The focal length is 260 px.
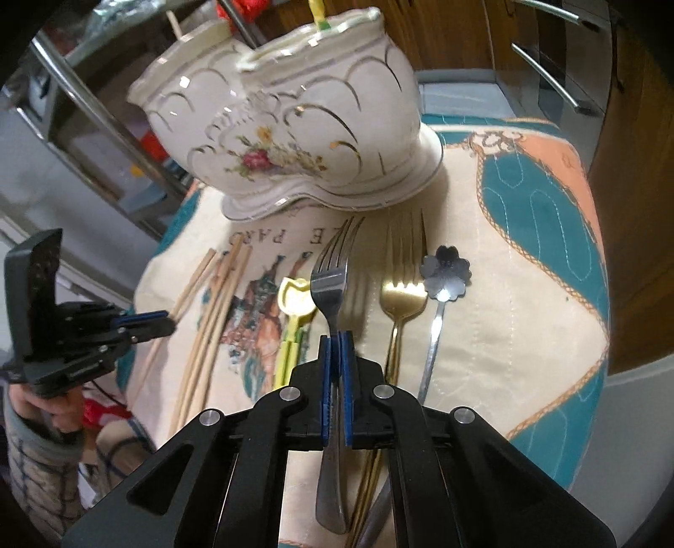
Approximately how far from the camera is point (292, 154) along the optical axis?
126 millimetres

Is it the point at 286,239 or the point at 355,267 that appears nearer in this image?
the point at 355,267

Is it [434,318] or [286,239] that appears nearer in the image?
[434,318]

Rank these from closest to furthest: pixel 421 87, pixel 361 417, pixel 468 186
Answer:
1. pixel 361 417
2. pixel 468 186
3. pixel 421 87

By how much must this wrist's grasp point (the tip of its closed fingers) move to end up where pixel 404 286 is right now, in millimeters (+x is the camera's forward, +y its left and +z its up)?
(10, -36, 33)

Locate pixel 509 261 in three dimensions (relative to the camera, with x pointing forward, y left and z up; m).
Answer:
(0.120, -0.095, 0.009)

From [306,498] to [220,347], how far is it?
0.12 metres

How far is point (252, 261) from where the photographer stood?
193mm

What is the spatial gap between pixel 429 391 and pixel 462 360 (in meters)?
0.02

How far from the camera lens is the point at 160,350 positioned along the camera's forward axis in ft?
0.63

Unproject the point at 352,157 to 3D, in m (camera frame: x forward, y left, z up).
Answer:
(0.117, -0.008, 0.060)

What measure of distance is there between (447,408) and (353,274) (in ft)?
0.30

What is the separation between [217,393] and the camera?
0.498 ft

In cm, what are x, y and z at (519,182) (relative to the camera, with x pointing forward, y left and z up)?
(13.5, -12.3, 6.5)

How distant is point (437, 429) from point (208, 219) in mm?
269

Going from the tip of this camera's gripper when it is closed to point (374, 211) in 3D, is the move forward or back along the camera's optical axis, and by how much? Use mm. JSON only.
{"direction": "forward", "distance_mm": 42}

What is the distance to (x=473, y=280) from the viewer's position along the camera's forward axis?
0.12m

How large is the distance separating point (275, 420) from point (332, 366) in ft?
0.13

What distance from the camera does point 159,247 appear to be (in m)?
0.28

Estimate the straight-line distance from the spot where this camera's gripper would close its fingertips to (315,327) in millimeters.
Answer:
25

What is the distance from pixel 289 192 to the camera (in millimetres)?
175

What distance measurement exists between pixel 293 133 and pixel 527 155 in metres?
0.17

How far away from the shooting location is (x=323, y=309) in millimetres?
122

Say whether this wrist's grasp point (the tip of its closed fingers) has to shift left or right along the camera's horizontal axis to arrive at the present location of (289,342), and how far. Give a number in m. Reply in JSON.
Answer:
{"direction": "left", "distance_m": 0.028}

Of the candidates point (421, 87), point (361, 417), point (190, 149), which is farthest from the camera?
point (421, 87)

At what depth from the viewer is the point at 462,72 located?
0.96 meters

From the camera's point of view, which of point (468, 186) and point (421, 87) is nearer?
point (468, 186)
